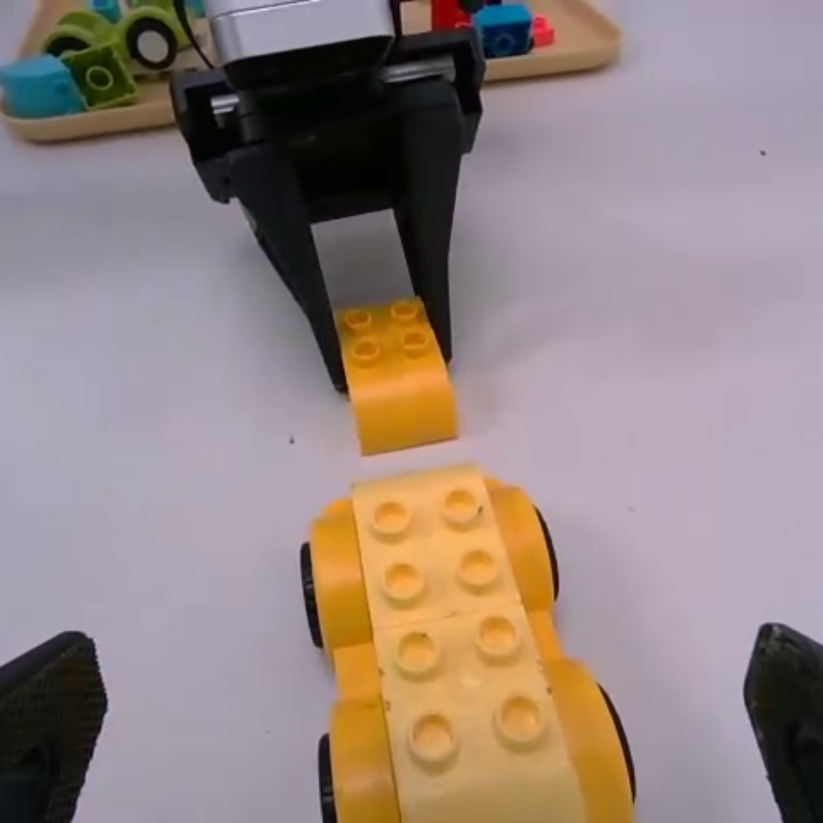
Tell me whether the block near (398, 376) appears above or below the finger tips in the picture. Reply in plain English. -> The block near (398, 376) appears above the finger tips in the picture.
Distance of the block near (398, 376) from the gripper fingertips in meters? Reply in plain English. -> 0.127 meters in a straight line.
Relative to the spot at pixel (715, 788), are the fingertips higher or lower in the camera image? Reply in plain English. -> In the camera image, the fingertips appear higher than the spot at pixel (715, 788).
